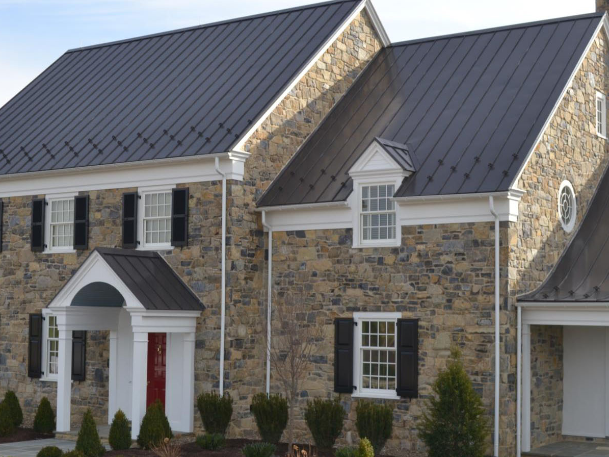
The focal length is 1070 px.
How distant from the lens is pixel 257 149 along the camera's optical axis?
2267 cm

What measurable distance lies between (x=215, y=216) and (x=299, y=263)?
2.01 m

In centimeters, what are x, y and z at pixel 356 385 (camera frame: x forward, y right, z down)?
(2118, 102, 307)

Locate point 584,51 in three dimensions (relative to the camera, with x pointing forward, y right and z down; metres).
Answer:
(23.06, 5.88, -3.73)

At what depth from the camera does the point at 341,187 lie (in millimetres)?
21729

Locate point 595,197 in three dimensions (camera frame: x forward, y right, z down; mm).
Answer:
(23600, 6244, -674)

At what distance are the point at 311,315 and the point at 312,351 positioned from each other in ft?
2.42

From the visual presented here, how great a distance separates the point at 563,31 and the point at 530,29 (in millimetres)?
833

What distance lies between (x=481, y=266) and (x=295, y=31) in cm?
890

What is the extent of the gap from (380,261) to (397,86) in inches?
223

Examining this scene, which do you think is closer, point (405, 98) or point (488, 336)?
point (488, 336)

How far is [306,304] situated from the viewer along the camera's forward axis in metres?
22.0

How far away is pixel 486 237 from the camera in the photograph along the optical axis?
19.9m

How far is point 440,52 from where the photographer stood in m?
25.5

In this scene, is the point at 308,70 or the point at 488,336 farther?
the point at 308,70

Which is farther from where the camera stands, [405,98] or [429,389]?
[405,98]

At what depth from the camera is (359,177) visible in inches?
839

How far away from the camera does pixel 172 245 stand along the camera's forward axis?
75.0 ft

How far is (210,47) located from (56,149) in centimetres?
483

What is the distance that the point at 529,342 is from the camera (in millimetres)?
20498

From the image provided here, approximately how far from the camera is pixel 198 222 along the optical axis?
74.0 ft
